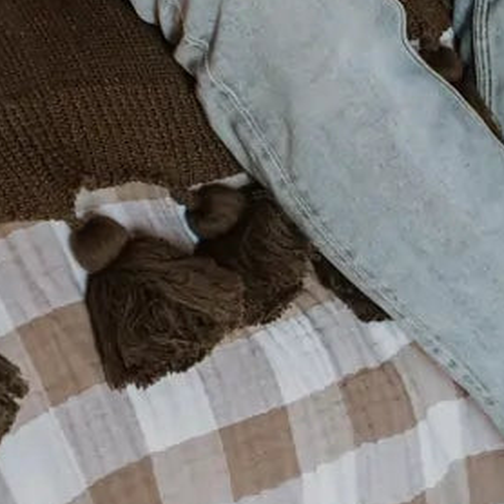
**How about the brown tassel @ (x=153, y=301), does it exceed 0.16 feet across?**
yes

